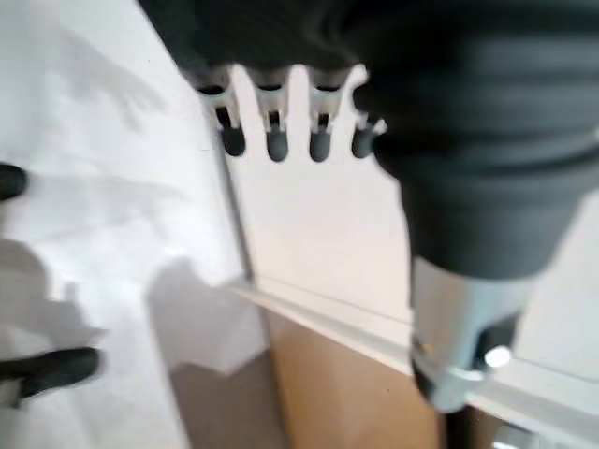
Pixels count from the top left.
### Compare the point at (162,81) with the point at (488,106): which one is closer to the camera?
the point at (488,106)

### The point at (578,125) nearer to the lens than the point at (474,340)?
yes

### If I'm looking through this camera, how far away is the point at (68,179)?
~54.1cm

### How far back from the lens is the point at (310,249)?
~52.7cm

### Depth to the point at (127,91), please.
~59.1cm

